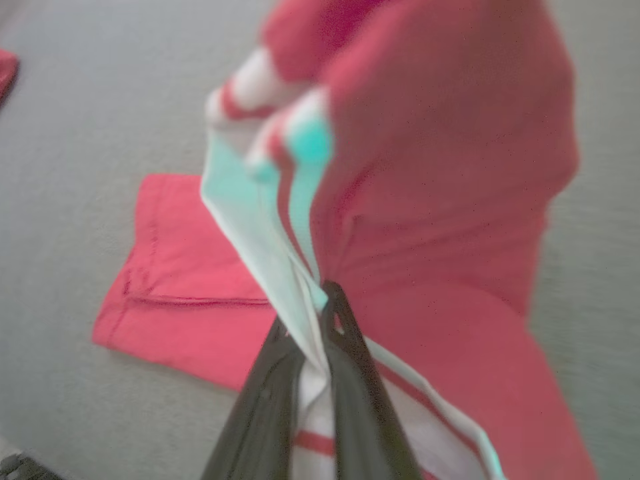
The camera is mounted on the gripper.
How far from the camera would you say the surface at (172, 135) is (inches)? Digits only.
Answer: 10.8
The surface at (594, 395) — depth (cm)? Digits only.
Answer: 15.5
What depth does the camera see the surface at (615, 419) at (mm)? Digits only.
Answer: 150
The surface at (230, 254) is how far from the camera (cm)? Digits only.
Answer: 20.8
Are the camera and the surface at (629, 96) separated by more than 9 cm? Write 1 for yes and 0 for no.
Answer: 1
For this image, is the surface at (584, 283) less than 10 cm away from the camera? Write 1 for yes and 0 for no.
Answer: 0
